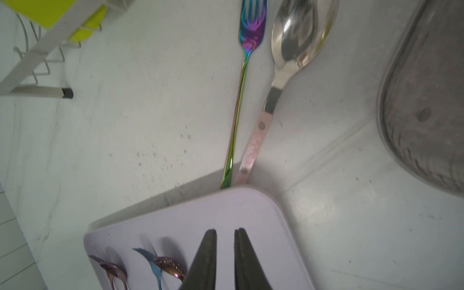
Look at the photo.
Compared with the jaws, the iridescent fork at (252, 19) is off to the right.
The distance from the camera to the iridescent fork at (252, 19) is 14.5 cm.
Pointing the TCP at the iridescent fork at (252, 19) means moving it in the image up.
